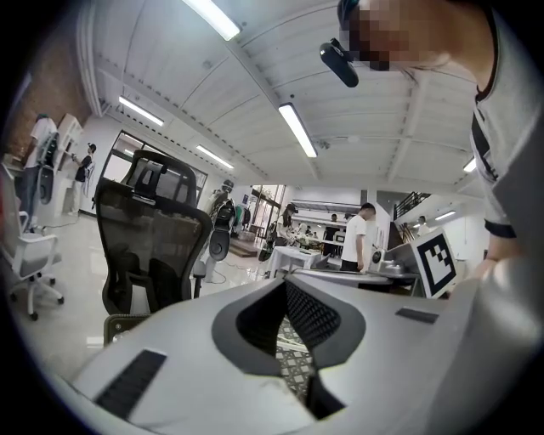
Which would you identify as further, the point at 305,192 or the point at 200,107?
the point at 305,192

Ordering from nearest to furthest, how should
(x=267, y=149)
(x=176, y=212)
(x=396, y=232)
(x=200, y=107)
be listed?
(x=176, y=212)
(x=200, y=107)
(x=267, y=149)
(x=396, y=232)

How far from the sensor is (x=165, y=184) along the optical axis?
1.157ft

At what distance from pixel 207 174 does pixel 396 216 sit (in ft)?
27.724

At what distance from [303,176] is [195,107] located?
3.417m

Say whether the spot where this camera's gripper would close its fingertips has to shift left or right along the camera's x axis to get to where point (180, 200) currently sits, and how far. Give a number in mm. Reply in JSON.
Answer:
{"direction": "left", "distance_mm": 382}

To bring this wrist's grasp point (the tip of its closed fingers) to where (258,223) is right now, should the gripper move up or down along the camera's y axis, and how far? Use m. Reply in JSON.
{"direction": "down", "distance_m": 0.265}

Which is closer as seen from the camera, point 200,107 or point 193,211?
point 193,211

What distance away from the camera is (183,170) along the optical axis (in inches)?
15.24

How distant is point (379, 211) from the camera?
4524 mm

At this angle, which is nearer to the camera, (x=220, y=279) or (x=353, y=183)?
(x=220, y=279)

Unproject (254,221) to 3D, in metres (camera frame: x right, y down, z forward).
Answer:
(-1.061, 0.249, 5.302)

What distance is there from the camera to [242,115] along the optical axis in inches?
78.85

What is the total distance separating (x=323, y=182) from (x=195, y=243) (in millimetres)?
3784

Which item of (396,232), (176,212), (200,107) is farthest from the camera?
(396,232)

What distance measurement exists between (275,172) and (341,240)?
2.940 meters

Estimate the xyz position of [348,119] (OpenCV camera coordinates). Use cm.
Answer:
(110.0, -153.8, 161.1)

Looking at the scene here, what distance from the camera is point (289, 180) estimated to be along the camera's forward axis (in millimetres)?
4253

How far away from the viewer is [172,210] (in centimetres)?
37.5

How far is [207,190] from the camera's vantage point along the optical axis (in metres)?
4.502

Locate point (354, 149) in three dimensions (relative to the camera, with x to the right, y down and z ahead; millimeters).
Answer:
(1538, -1364, 2275)

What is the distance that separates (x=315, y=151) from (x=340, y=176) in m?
1.700

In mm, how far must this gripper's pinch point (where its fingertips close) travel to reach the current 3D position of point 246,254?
3750

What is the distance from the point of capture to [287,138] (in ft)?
8.197

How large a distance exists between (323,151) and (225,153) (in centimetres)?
260.2

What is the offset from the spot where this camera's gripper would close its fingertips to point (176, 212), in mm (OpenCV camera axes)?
(-379, -63, 275)

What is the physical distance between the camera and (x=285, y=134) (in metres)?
2.387
